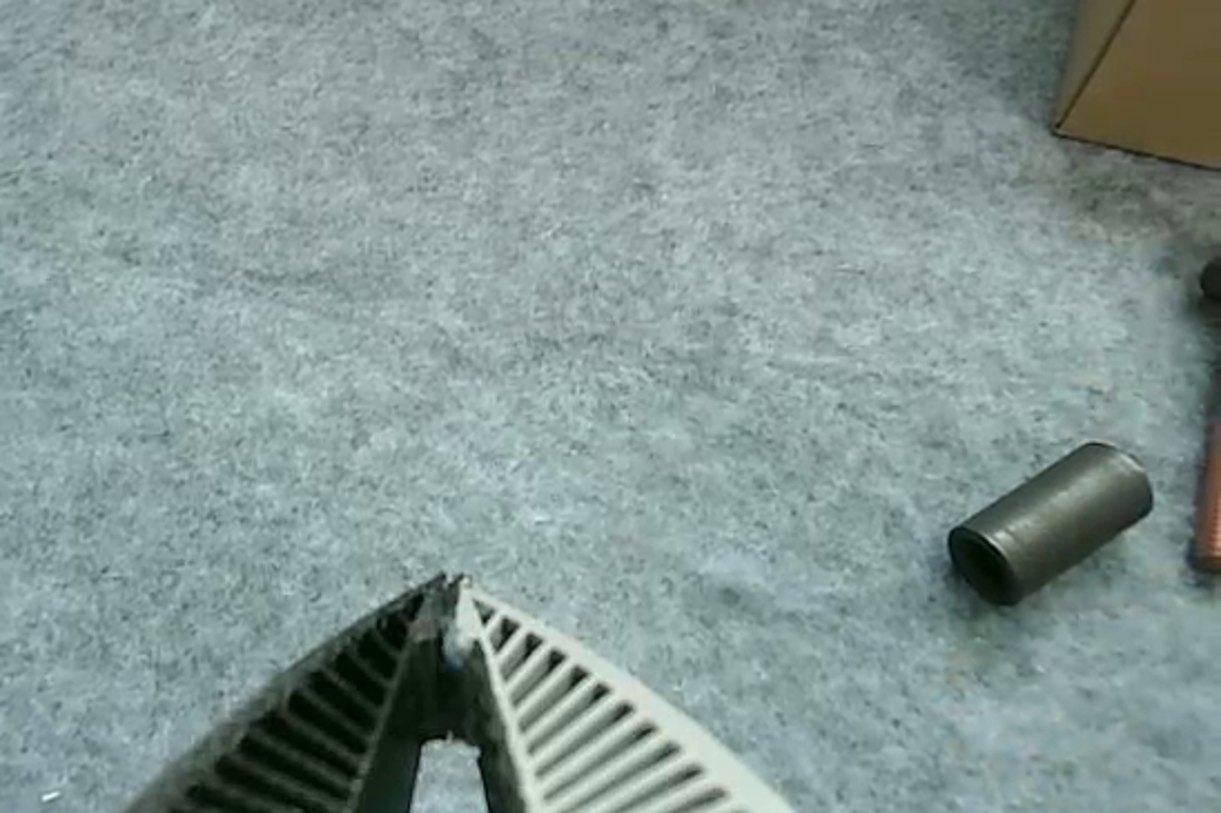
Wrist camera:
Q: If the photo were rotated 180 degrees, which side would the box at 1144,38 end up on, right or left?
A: Left.
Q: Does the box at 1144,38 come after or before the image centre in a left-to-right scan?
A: After.
